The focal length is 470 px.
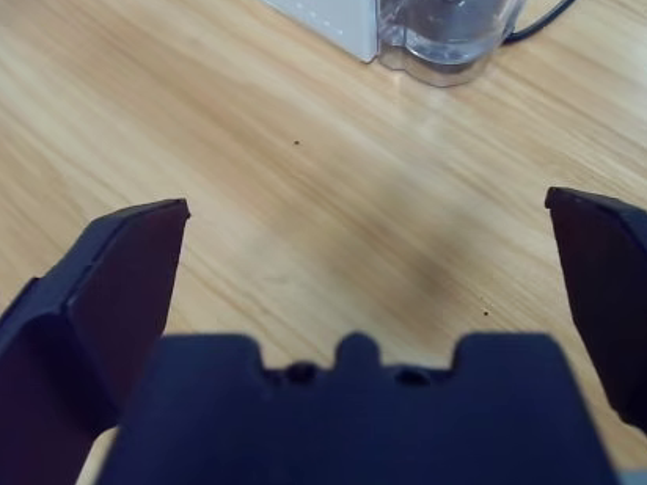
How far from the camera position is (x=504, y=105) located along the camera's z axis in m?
0.297

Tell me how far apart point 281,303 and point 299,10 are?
7.80 inches

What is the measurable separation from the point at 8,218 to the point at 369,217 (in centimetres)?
23.7

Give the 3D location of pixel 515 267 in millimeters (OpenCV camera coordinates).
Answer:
(114, 15, 270)

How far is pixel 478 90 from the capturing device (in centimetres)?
30.2

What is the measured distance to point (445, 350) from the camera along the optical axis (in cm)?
26.3

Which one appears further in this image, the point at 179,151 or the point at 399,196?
the point at 179,151

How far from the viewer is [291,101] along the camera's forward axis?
12.45 inches

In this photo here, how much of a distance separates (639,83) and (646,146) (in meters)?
0.046

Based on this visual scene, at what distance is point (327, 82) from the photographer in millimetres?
317

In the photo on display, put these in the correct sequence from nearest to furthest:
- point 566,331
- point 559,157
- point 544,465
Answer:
point 544,465 < point 566,331 < point 559,157

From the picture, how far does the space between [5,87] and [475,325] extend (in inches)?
14.33

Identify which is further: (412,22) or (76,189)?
(76,189)

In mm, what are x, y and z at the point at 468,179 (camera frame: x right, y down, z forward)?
(91, -40, 287)

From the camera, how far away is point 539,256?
26.9cm

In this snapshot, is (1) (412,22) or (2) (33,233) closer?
(1) (412,22)

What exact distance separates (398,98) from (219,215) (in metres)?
0.141

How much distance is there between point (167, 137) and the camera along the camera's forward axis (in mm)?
320

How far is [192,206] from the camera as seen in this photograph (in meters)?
0.305

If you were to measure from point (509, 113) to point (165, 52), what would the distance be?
0.802 feet

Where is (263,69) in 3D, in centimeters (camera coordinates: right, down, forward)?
(-4.2, -12.1, 32.5)

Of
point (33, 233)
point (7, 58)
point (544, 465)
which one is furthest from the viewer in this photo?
point (7, 58)

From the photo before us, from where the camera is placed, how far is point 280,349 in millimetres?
275
